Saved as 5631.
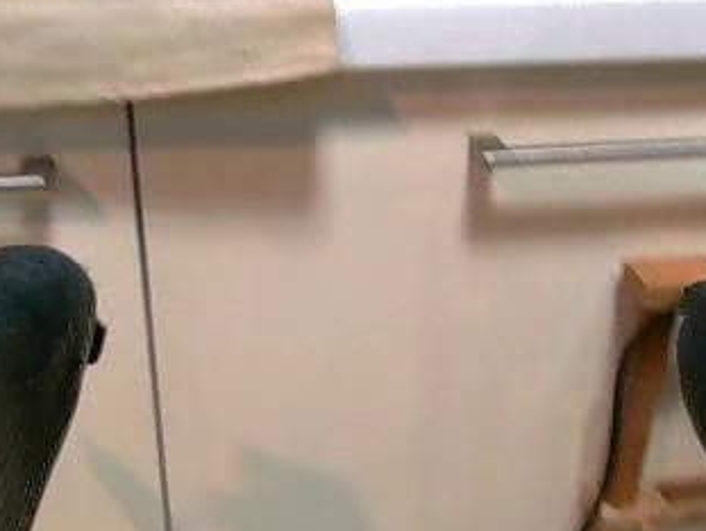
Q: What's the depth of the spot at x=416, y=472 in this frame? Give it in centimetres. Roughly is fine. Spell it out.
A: Sixty-one centimetres.
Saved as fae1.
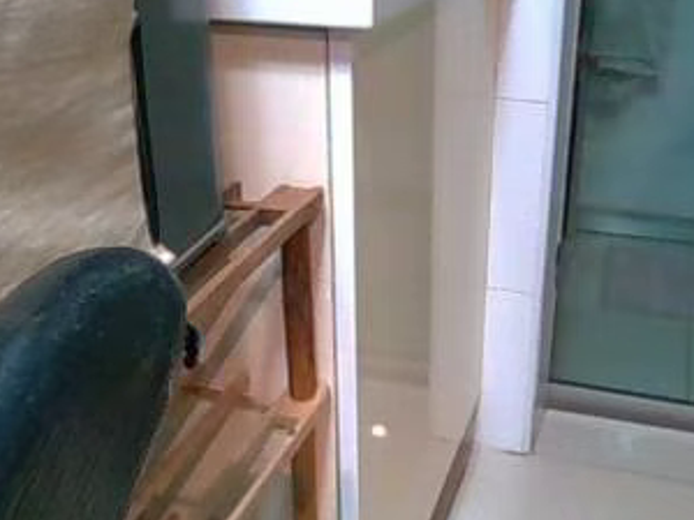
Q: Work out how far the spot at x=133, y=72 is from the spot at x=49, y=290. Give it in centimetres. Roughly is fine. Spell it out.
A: Forty-two centimetres.
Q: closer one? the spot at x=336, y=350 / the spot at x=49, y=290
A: The spot at x=49, y=290.
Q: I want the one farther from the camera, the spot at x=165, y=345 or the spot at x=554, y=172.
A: The spot at x=554, y=172.
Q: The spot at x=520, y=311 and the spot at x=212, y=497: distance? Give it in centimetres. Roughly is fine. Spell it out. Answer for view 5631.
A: Twenty-three centimetres.
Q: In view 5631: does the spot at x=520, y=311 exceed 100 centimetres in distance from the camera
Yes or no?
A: No.
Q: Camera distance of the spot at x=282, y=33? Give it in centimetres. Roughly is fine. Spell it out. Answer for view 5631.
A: Forty-two centimetres.
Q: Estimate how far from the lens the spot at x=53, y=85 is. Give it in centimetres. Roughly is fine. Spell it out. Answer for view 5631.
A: Forty-two centimetres.
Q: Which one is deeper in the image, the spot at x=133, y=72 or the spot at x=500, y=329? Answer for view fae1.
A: The spot at x=500, y=329.
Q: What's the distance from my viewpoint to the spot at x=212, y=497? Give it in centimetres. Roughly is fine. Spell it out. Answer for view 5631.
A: Fifty-nine centimetres.
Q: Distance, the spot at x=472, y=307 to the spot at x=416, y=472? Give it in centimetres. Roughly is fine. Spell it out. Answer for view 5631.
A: Thirteen centimetres.
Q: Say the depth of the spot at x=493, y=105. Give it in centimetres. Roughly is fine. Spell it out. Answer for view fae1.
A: One hundred eleven centimetres.
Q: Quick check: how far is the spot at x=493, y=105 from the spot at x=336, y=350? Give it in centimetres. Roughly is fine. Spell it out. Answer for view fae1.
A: Forty-seven centimetres.
